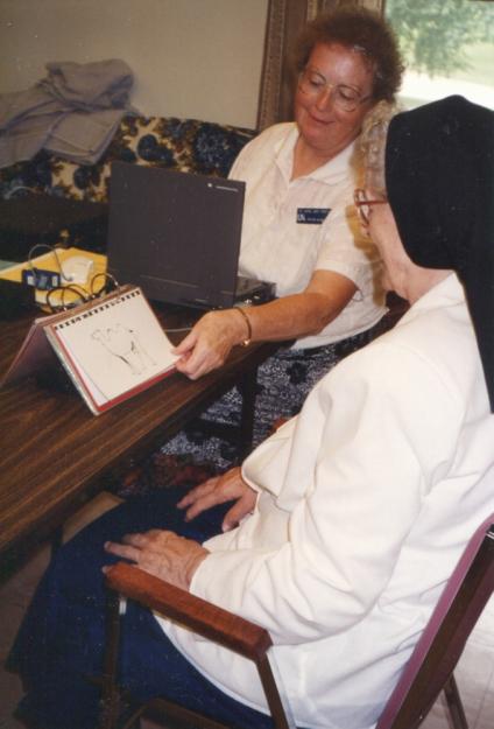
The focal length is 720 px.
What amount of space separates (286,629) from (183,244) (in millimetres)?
867

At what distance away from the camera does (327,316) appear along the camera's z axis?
5.83 ft

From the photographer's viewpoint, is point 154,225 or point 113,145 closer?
point 154,225

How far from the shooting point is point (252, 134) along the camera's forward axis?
3.06m

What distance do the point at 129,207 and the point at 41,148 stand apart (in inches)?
77.2

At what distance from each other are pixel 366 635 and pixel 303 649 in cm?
10

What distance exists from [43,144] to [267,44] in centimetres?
110

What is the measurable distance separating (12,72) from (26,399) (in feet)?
9.79

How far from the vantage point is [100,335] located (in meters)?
1.29

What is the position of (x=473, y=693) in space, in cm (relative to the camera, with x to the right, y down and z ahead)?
(58, 84, 182)

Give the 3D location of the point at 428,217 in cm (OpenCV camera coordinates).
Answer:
(23, -19, 91)

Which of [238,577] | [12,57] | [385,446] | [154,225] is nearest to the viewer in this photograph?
[385,446]

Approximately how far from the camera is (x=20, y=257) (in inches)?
79.0

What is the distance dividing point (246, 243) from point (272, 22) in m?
1.43

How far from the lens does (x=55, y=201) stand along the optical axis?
250cm

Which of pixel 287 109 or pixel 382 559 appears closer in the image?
pixel 382 559

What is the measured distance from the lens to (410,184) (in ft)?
3.03

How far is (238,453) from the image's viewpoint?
2.04 meters

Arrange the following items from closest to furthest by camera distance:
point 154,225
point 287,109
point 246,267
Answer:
point 154,225 → point 246,267 → point 287,109

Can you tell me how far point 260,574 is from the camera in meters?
1.00

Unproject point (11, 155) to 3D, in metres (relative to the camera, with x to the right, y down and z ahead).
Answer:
(-1.09, -0.96, 3.30)

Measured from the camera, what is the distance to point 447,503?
926 millimetres

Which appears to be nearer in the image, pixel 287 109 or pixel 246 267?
pixel 246 267
